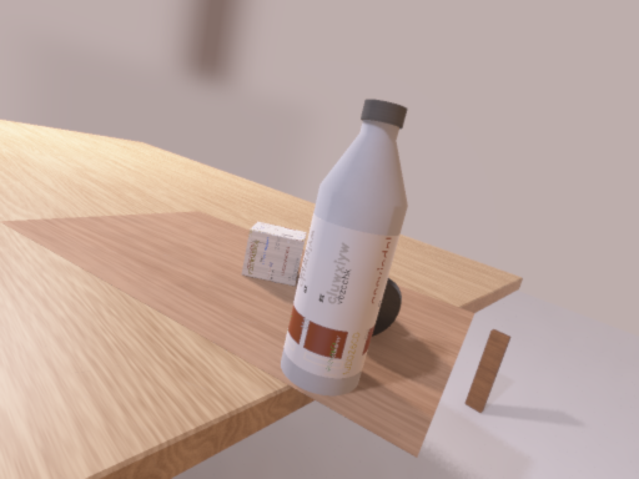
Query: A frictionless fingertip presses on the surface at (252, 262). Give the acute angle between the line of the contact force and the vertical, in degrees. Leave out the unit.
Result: 90
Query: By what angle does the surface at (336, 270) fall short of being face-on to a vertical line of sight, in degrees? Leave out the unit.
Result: 90
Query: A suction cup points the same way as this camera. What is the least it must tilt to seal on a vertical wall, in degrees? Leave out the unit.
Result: 13
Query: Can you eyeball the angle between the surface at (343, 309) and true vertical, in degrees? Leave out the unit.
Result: 0
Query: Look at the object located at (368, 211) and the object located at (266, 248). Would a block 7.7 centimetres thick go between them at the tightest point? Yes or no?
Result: Yes.
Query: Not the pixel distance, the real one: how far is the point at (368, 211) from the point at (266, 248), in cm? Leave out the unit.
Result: 23.9
